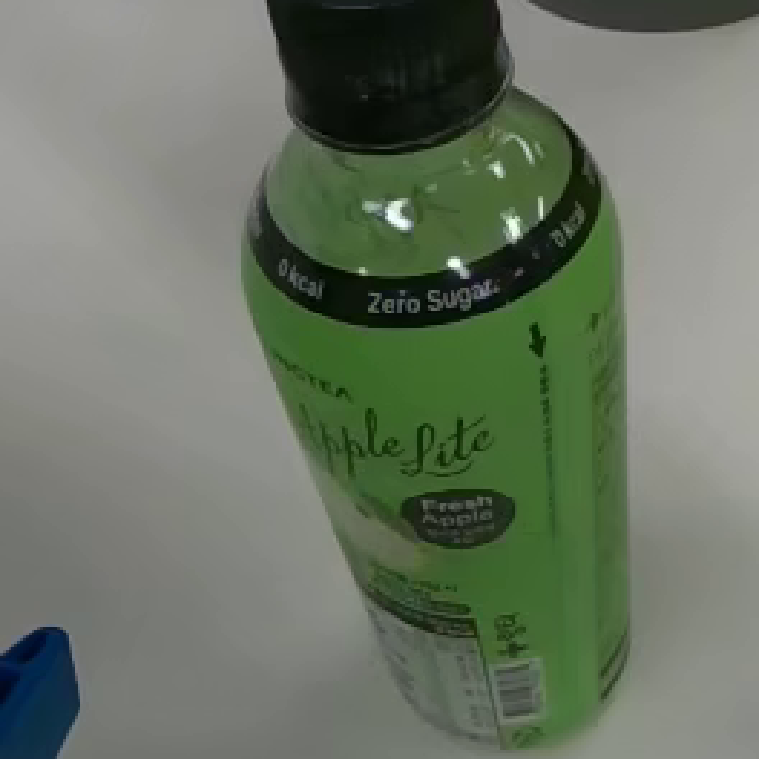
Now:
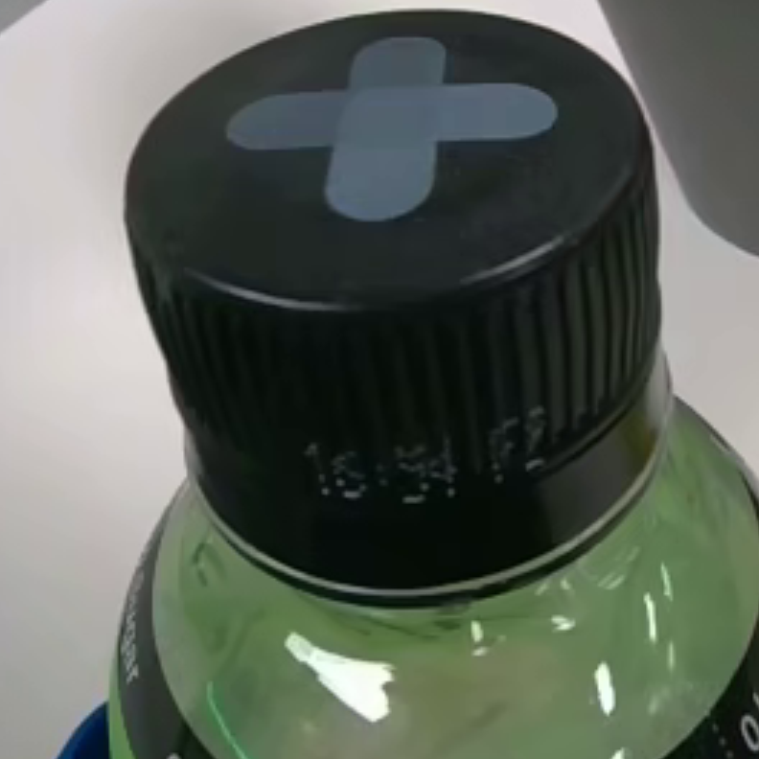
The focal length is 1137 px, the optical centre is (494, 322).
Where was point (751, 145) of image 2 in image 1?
out of view
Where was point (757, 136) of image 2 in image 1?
out of view
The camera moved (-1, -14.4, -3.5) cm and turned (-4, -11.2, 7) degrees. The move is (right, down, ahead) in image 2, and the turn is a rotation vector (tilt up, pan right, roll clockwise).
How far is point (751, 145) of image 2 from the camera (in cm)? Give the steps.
Same point in image 1: out of view, so can't triangulate
Depth ~ 42.7 cm
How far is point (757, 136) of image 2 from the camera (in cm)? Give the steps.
Same point in image 1: out of view, so can't triangulate
Depth ~ 41.9 cm
